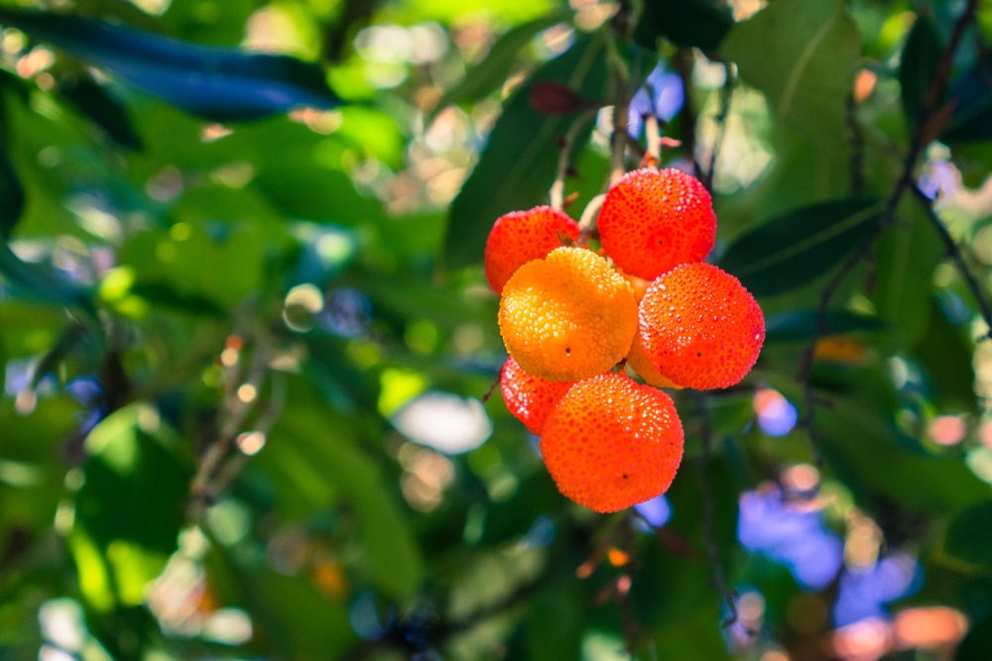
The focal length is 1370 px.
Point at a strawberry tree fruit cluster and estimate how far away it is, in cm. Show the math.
Position in the image: (615, 332)
Edge pixels: (594, 507), (639, 171)
Span in pixels = √((639 - 594)² + (507 - 171)²) = 339 px
Actual span ≈ 4.5 cm
Distance from the camera = focal length · actual span / span in pixels = 1370 · 4.5 / 339 = 18.2 cm
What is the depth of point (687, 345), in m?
0.18
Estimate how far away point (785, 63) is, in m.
0.25
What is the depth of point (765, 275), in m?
0.27
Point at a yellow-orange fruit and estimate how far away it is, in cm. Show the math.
Position in the image: (612, 443)
Edge pixels: (544, 459), (682, 426)
Span in pixels = √((682 - 544)² + (459 - 426)²) = 142 px
Actual span ≈ 1.9 cm
Distance from the camera = focal length · actual span / span in pixels = 1370 · 1.9 / 142 = 18.3 cm
